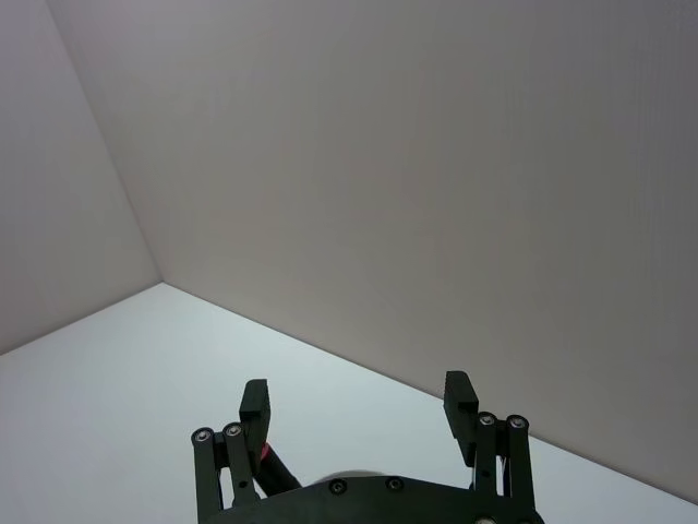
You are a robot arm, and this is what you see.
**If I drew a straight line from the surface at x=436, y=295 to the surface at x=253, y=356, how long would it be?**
Roughly 301 millimeters.

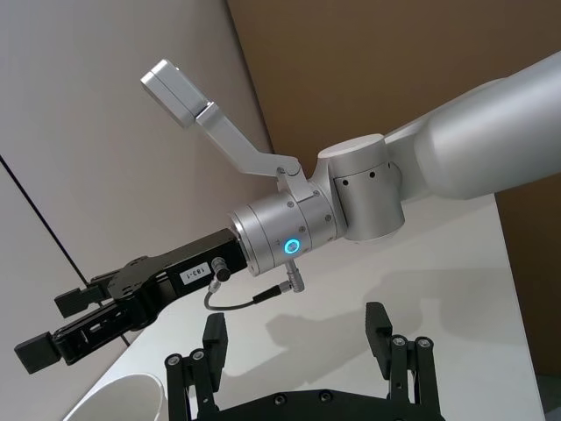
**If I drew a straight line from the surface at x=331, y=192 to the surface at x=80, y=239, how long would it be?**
Roughly 385 millimeters.

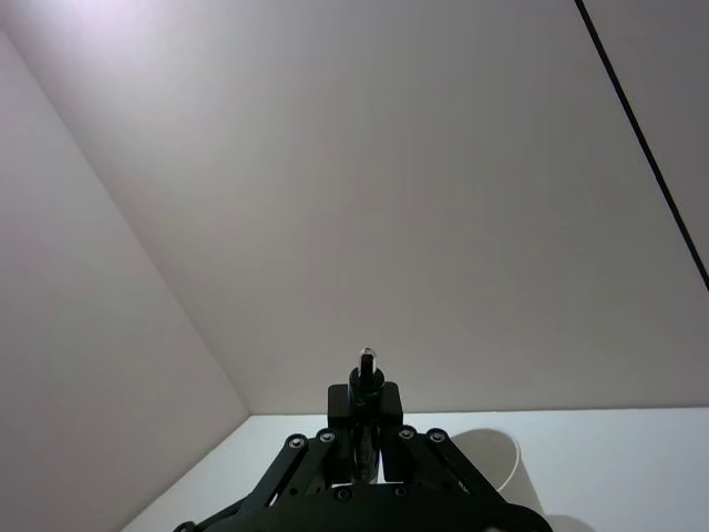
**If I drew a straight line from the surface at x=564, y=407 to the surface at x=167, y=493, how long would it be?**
Roughly 662 millimeters.

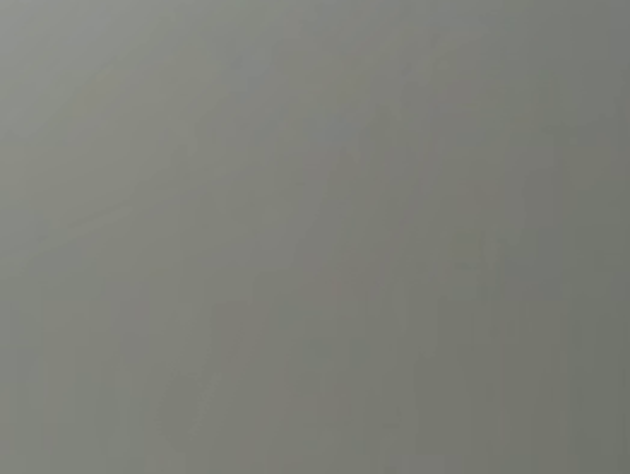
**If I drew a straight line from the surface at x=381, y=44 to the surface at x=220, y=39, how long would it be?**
Roughly 71 millimeters.

